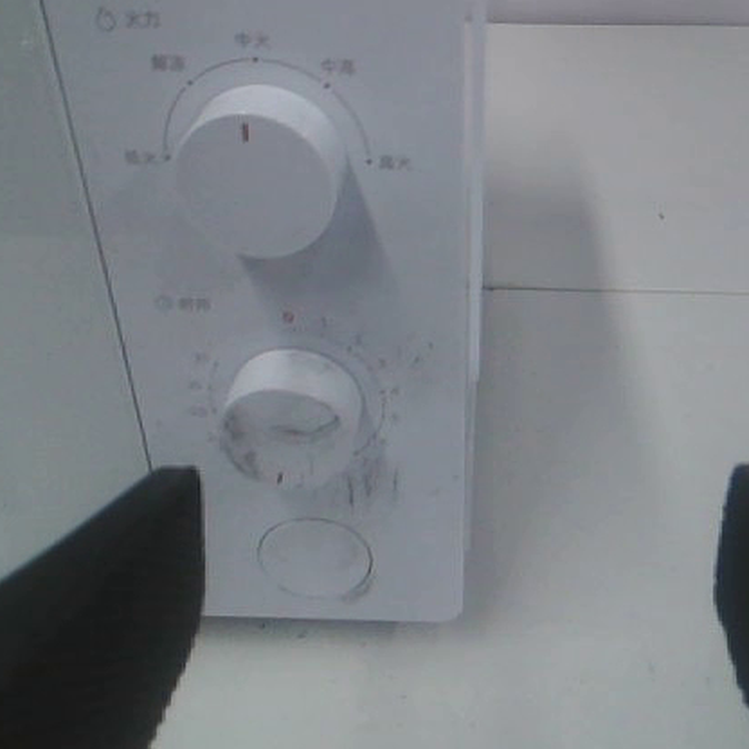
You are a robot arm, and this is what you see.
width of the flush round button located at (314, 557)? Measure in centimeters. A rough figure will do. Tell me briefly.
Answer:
4cm wide.
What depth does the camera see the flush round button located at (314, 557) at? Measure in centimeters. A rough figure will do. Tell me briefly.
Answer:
28cm from the camera.
